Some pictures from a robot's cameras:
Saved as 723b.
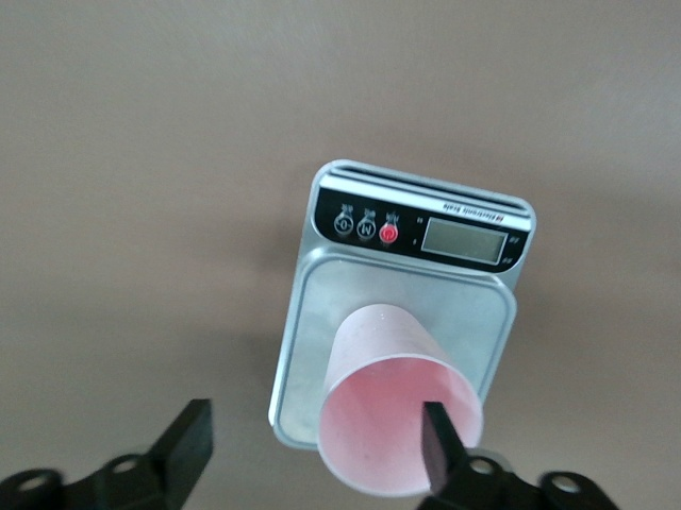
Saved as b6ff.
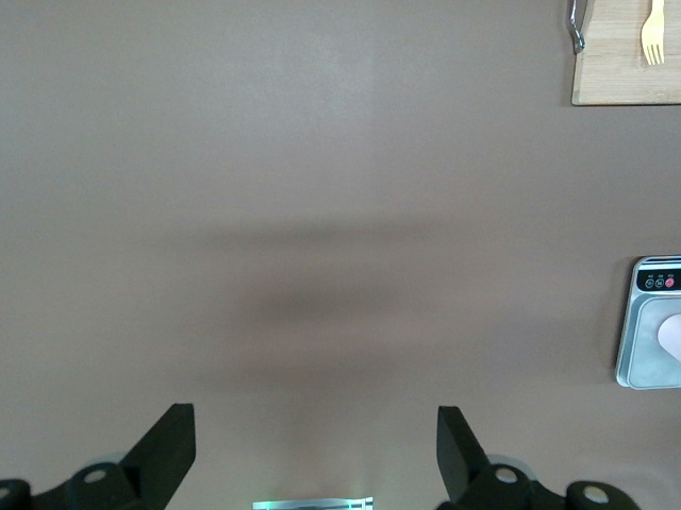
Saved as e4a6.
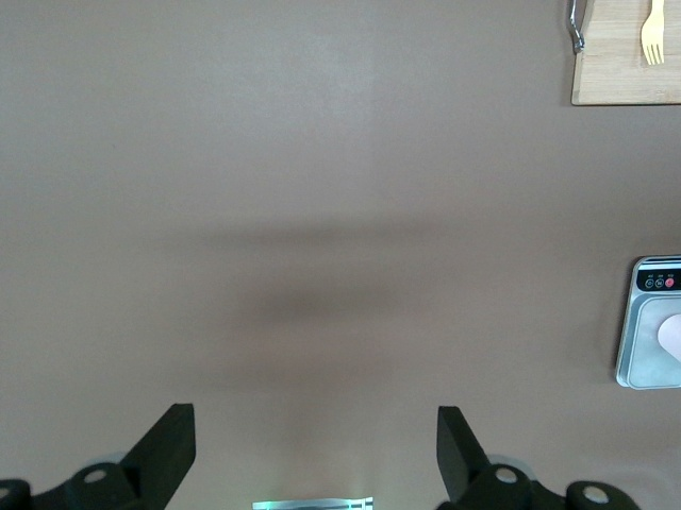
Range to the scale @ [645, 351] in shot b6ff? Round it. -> 0.58 m.
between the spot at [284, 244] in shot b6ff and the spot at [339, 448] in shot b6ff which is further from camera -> The spot at [339, 448] in shot b6ff.
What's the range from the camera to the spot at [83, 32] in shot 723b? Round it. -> 0.23 m.
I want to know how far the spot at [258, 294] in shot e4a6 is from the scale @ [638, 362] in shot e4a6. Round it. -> 0.55 m.
